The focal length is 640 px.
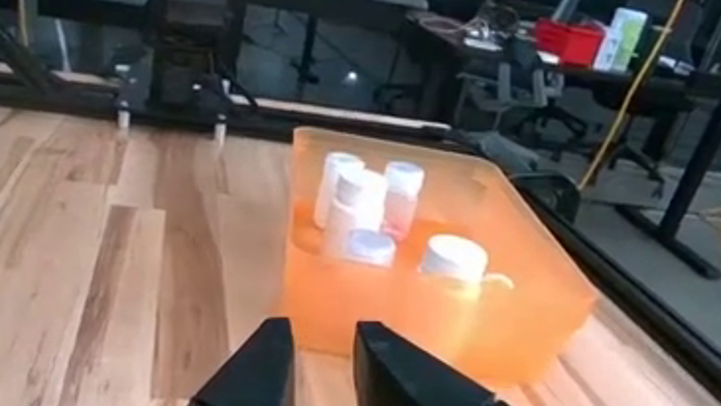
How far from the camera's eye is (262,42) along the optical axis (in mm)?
3341

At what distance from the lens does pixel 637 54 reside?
2.785 m

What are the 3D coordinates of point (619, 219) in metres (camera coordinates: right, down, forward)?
(1.304, 0.091, 3.469)

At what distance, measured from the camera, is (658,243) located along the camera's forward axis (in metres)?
3.249

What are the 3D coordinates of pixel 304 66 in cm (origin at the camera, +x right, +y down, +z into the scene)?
(-30.5, -71.8, 339.0)

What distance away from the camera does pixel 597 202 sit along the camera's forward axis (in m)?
3.560

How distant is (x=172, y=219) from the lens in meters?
0.505

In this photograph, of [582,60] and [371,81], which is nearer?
[582,60]

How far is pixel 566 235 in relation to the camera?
642 mm

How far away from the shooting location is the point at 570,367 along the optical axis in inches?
17.40

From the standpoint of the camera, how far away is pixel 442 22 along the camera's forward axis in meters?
2.913

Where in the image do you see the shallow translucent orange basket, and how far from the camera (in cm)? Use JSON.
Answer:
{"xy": [479, 330], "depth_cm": 38.5}

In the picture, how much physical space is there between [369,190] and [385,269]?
128 millimetres

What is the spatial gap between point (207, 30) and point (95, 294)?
0.364 metres

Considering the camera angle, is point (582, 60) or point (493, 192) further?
point (582, 60)

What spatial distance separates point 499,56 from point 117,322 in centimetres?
260.3

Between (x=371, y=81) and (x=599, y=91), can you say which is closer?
(x=599, y=91)

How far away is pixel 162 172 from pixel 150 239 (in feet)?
0.462
